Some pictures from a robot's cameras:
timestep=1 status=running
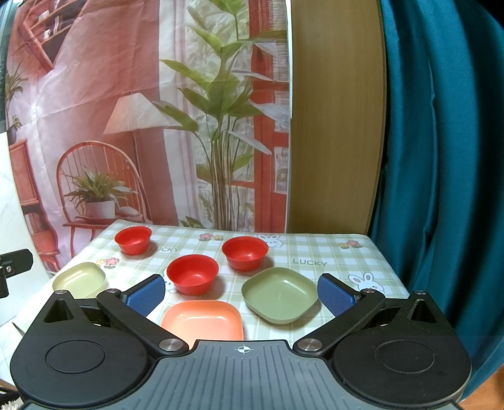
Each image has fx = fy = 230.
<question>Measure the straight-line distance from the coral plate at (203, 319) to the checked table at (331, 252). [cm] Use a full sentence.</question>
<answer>A string stretched from the coral plate at (203, 319) to the checked table at (331, 252) would measure 46.0 cm.</answer>
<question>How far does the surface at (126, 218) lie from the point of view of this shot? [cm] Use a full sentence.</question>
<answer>From the lens, the surface at (126, 218) is about 97.0 cm away.</answer>
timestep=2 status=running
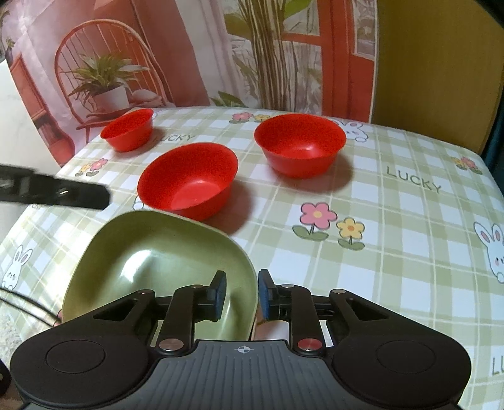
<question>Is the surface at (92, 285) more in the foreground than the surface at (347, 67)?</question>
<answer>yes</answer>
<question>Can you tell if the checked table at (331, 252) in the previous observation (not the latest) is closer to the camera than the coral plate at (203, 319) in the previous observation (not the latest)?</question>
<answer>no</answer>
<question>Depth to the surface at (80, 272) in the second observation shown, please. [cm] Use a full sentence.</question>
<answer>From where the picture was taken, the surface at (80, 272) in the second observation shown is about 14.1 cm away.</answer>
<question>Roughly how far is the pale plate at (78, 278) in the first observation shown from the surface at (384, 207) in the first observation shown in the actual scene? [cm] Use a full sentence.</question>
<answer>A straight line from the pale plate at (78, 278) in the first observation shown to the surface at (384, 207) in the first observation shown would be 108.1 cm long.</answer>
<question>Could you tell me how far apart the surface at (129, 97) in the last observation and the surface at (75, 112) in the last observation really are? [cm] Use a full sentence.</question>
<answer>The surface at (129, 97) in the last observation and the surface at (75, 112) in the last observation sit about 30.5 cm from each other.</answer>
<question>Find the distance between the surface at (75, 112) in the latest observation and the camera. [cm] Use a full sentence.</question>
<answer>Measured from the camera, the surface at (75, 112) in the latest observation is 70.2 cm away.</answer>
